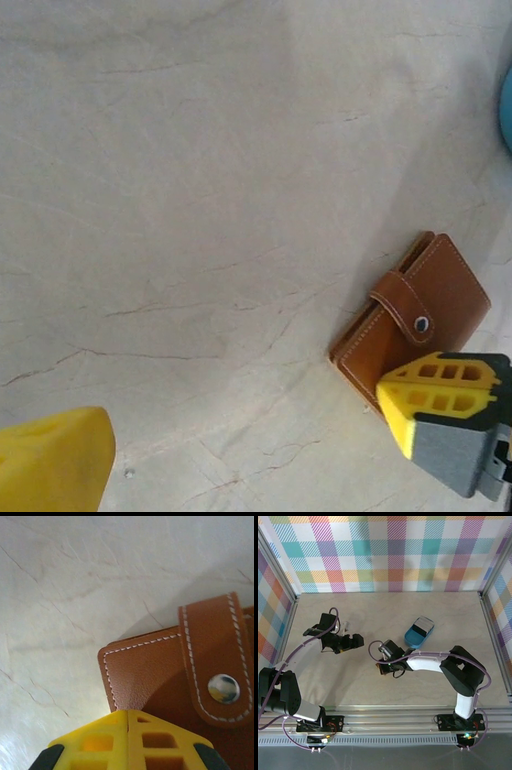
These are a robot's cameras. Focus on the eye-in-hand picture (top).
Is the gripper more to the left than the card holder at (x=429, y=310) is?
(A) No
(B) Yes
(B)
Compute the distance along the gripper's forward axis from the finger tips to the card holder at (x=429, y=310).
(A) 3 cm
(B) 5 cm
(C) 9 cm
(D) 15 cm
(D)
